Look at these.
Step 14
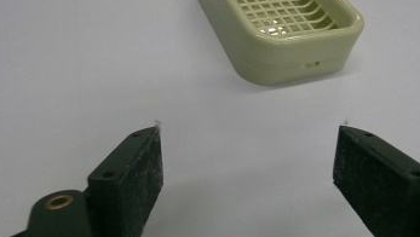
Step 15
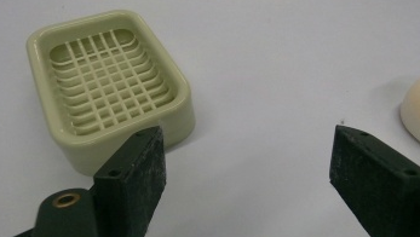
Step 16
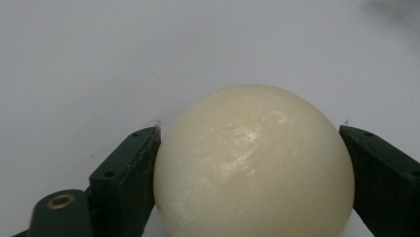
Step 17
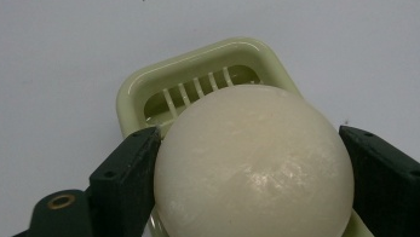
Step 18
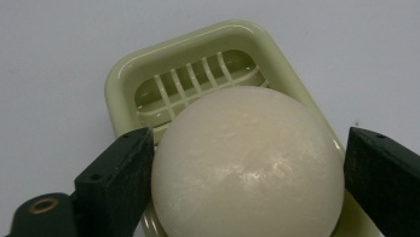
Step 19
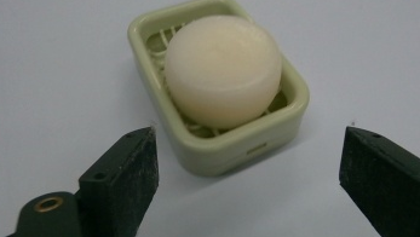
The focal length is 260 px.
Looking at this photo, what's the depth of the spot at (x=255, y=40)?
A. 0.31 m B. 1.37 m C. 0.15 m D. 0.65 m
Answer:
C
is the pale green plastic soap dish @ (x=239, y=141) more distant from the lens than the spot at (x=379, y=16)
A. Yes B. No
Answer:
B
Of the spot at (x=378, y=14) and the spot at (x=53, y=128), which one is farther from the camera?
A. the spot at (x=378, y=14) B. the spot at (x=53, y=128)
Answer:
A
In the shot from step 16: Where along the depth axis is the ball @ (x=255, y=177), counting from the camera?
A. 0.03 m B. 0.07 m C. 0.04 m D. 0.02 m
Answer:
B
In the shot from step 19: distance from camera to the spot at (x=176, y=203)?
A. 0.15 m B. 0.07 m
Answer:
A
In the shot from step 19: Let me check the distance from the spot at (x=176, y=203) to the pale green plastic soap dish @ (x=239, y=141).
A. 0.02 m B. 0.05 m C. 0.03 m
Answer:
B
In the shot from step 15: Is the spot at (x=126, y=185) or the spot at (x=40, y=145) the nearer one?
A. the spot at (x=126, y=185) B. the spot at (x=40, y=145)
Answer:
A
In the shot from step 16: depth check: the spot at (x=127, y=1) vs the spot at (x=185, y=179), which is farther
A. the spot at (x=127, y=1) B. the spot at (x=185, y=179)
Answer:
A
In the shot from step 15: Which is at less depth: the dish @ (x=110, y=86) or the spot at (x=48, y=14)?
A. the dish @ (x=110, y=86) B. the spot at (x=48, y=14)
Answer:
A
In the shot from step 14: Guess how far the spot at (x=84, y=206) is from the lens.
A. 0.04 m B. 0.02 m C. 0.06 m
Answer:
C
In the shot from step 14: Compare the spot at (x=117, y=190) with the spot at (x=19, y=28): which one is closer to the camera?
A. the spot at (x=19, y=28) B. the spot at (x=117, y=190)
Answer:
B
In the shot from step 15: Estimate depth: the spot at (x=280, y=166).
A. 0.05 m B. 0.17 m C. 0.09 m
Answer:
B
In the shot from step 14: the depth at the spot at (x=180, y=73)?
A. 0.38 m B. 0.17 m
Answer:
B
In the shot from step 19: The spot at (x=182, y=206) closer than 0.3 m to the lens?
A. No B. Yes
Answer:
B
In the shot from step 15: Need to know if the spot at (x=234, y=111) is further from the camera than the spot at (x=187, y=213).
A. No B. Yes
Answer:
B
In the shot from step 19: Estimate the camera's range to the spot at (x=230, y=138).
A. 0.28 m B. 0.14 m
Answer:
B
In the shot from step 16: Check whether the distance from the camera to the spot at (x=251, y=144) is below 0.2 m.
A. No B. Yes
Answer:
B
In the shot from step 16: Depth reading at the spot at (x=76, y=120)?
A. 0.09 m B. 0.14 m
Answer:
B
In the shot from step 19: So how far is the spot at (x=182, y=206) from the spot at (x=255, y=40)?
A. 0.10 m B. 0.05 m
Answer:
A
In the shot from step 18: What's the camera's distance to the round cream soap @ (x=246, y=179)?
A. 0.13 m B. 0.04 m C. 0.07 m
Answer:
C
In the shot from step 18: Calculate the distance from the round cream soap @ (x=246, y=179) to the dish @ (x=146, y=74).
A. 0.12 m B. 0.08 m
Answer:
B
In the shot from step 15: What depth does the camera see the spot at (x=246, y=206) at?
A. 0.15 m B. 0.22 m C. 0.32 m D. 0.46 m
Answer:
A
